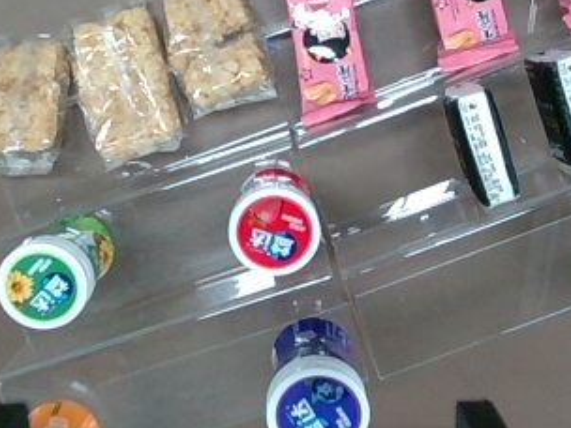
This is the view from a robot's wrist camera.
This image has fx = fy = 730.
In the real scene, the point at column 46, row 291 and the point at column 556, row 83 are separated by 33.9 centimetres, point to point.
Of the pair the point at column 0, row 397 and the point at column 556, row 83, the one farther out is the point at column 0, row 397.
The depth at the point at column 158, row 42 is 54.6 centimetres.
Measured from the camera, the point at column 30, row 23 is 57.5 centimetres away.
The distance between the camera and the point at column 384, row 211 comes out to 60.5 centimetres.
